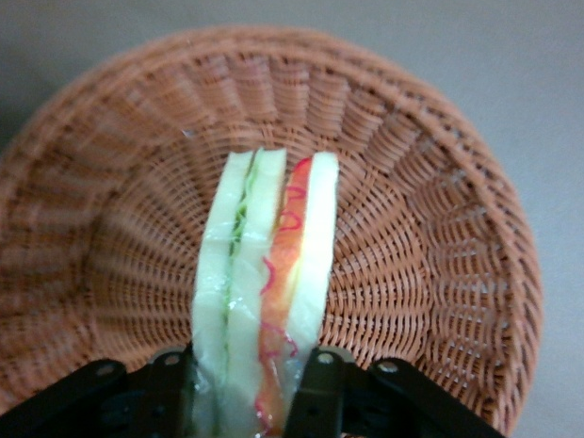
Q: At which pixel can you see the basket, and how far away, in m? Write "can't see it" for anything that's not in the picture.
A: <440, 274>, 0.217 m
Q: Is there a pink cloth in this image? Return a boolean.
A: false
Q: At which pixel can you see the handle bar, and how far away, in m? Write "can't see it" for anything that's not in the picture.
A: can't see it
